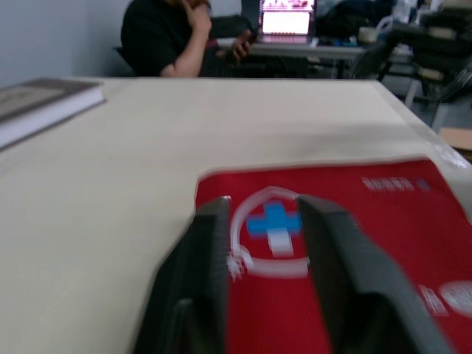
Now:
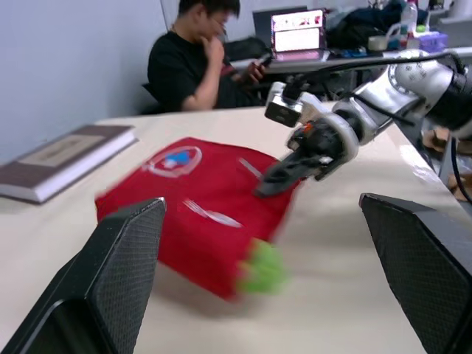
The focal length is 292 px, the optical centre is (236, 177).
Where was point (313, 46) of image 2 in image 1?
[302, 31]
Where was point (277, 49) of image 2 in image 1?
[264, 30]
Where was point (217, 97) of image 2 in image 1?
[200, 70]
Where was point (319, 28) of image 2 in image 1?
[310, 12]
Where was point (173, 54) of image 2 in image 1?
[153, 14]
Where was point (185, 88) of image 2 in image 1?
[164, 57]
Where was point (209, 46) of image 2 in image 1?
[194, 12]
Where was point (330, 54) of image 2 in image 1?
[319, 40]
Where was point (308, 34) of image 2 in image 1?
[298, 17]
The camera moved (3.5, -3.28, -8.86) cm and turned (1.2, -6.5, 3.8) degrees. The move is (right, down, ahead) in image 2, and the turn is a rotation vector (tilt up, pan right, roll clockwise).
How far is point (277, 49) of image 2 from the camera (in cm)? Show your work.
In image 1: (264, 30)
Lens distortion: small
Corrected for the turn = (264, 30) rotated by (-1.2, 6.5, -3.8) degrees = (288, 33)
Disparity in y = 33 - 49 = -16 px
Pixels from centre = 33 - 177 = -144 px
Depth = (focal length · move down - pixels from centre · move ahead) / disparity = (292 · (-3.28) - (-144) · (-8.86)) / (-16) = (-957.76 - 1275.84) / (-16) = -2233.6 / (-16) = 139.6 cm
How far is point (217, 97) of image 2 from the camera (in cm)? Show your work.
In image 1: (200, 70)
Lens distortion: small
Corrected for the turn = (200, 70) rotated by (-1.2, 6.5, -3.8) degrees = (227, 79)
Disparity in y = 79 - 97 = -18 px
Pixels from centre = 79 - 177 = -98 px
Depth = (focal length · move down - pixels from centre · move ahead) / disparity = (292 · (-3.28) - (-98) · (-8.86)) / (-18) = (-957.76 - 868.28) / (-18) = -1826.04 / (-18) = 101.4 cm
